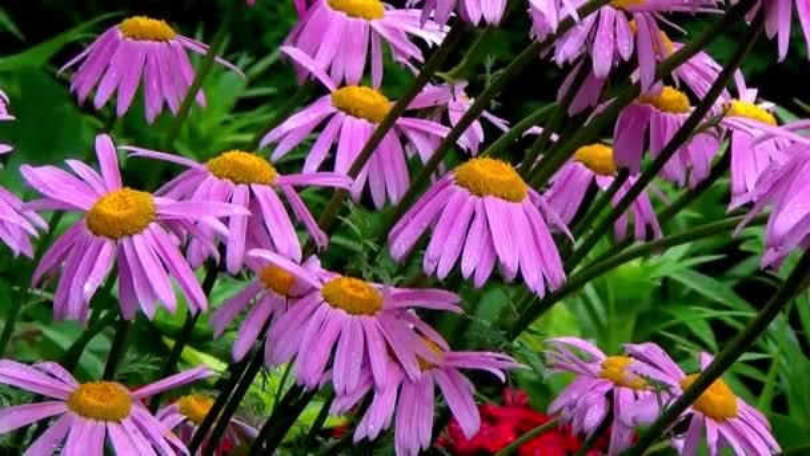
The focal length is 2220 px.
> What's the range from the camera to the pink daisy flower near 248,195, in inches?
Around 22in.
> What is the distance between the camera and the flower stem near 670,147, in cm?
Around 58cm.
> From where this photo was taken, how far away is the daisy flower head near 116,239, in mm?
Around 539mm.
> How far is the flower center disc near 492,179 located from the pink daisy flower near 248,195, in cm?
Around 6cm.
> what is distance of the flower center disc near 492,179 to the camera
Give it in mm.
Around 564mm.
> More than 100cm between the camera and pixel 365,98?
No.
